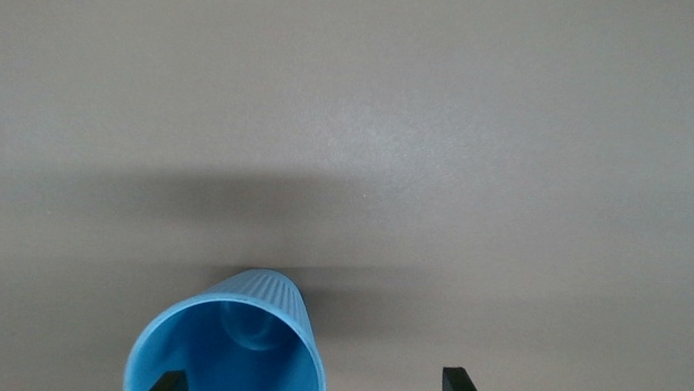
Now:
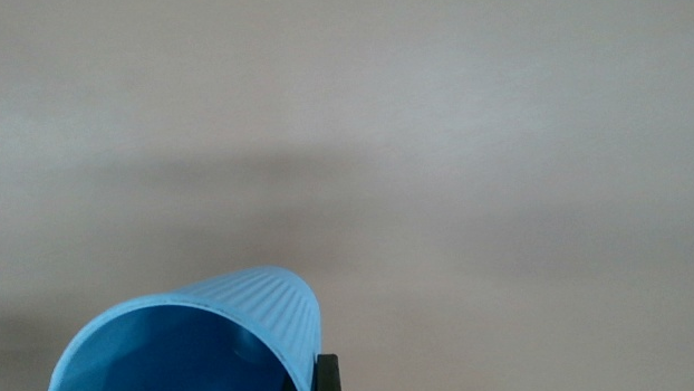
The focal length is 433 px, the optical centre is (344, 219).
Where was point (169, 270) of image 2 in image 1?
out of view
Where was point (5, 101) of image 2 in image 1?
out of view
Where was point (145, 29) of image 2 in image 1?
out of view
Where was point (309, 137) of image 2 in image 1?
[26, 126]
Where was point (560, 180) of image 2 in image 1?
[410, 220]
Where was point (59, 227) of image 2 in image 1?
out of view
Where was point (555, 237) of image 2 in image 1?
[401, 304]
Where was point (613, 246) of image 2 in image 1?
[484, 322]
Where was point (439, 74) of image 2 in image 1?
[230, 46]
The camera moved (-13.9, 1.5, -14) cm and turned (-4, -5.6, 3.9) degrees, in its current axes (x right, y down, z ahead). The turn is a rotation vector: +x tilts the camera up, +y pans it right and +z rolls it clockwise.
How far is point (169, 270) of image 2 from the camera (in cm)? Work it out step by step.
Same point in image 1: out of view, so can't triangulate
Depth ≈ 44.8 cm
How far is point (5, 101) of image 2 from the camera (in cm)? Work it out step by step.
Same point in image 1: out of view, so can't triangulate
Depth ≈ 42.2 cm
